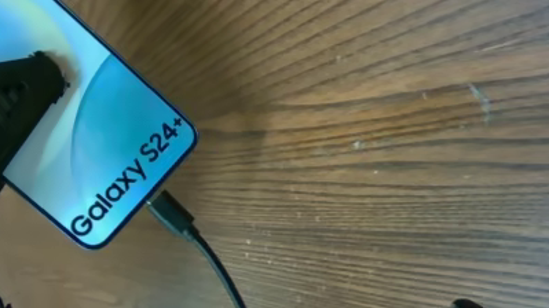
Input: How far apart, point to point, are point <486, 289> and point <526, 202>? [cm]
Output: about 4.4 cm
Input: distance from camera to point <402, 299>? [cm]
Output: about 22.5 cm
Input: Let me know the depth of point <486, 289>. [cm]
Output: about 19.6 cm
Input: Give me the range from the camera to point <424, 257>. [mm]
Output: about 211 mm
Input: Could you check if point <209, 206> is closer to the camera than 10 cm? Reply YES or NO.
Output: NO
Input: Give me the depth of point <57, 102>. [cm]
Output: about 18.7 cm
